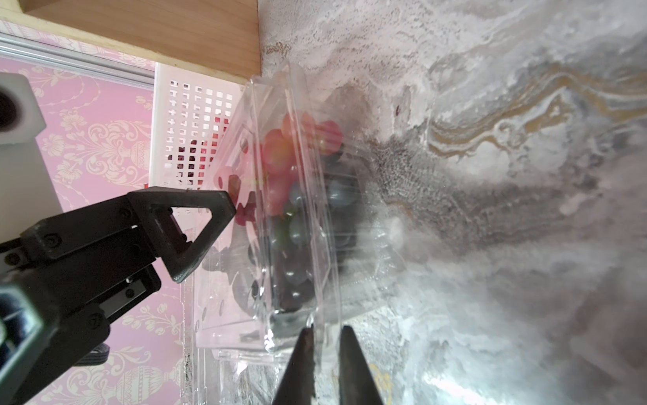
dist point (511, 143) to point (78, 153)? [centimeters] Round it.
89 cm

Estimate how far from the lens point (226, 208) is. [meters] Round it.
0.16 m

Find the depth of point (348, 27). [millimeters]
180 mm

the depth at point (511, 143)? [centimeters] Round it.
10 cm

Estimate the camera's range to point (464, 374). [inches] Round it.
4 in

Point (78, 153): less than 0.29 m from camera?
no

